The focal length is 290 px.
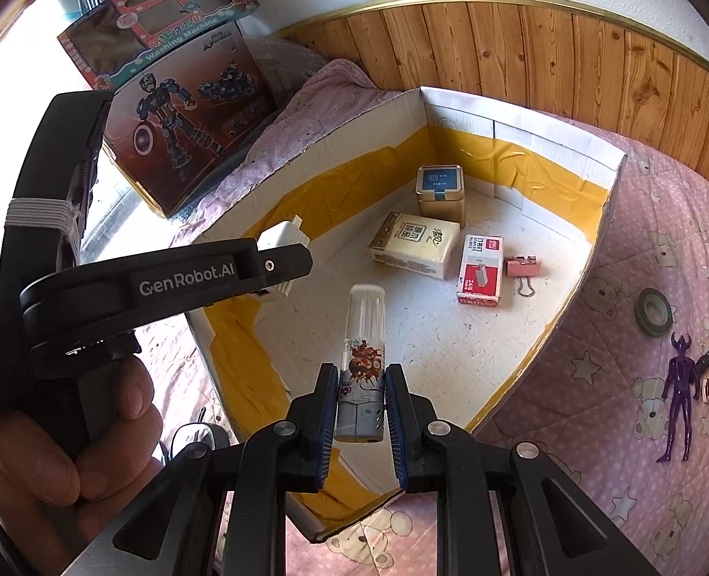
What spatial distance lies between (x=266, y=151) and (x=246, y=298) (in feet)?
1.32

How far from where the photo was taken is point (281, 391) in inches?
9.18

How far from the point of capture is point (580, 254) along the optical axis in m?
0.22

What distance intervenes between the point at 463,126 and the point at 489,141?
0.03 meters

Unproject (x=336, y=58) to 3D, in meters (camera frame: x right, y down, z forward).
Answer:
(-0.046, -0.553, 0.547)

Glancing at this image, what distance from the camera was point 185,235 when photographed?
18.51 inches

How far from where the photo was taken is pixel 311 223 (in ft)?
0.91

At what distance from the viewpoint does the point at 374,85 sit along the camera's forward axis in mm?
567

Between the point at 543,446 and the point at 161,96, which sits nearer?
the point at 543,446

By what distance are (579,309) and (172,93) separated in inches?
31.24

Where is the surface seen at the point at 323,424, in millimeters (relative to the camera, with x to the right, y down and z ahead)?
(-10, 42, 82)

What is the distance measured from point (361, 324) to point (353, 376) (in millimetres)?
25

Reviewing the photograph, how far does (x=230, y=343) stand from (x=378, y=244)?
0.16 meters

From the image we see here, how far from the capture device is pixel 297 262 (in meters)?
0.15

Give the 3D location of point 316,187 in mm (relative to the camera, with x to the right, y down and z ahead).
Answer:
(-35, -93, 258)

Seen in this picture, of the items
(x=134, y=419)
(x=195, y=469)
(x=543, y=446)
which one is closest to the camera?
(x=195, y=469)

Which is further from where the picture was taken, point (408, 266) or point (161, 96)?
point (161, 96)

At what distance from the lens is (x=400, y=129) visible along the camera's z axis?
0.912 ft

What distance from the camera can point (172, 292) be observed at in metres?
0.07

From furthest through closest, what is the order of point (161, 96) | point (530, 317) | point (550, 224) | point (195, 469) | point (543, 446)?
point (161, 96)
point (550, 224)
point (530, 317)
point (543, 446)
point (195, 469)

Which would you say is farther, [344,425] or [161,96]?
[161,96]

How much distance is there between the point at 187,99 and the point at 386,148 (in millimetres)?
547

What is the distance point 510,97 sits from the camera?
1.325 ft
